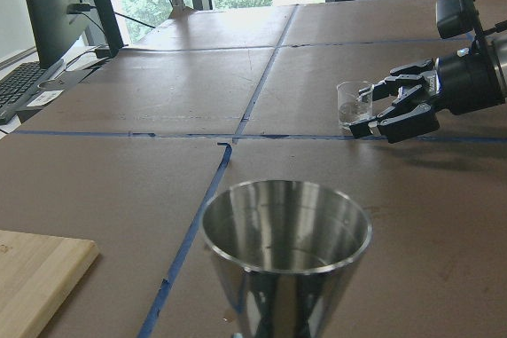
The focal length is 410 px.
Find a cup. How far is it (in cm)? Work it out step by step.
Position in the image: (354, 93)
Edge pixels: (338, 105), (371, 105)
Size in pixels = 371 − 338 = 33 px
True size ≈ 4.4 cm
Distance = focal length × true size / size in pixels = 410 × 4.4 / 33 = 54.7 cm
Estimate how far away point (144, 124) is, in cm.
66.9
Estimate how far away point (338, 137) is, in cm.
56.7
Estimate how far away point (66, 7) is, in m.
0.985
